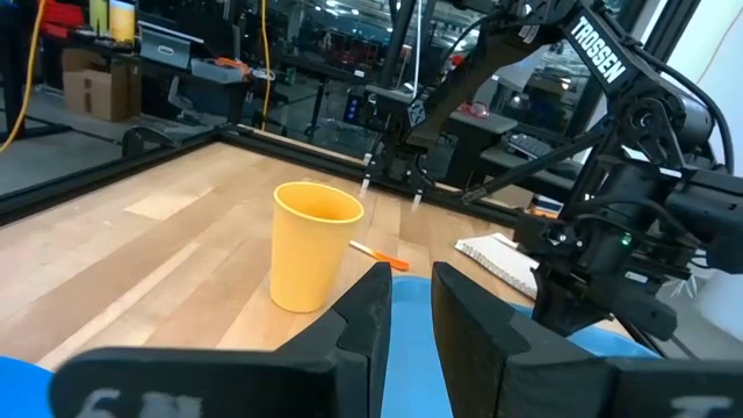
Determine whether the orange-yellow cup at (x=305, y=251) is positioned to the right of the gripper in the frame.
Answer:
No.
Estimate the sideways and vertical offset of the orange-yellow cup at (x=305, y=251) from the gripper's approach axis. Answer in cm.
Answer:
7.3 cm left, then 9.2 cm down.
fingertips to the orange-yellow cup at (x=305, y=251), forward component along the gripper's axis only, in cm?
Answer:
Around 20.8 cm.
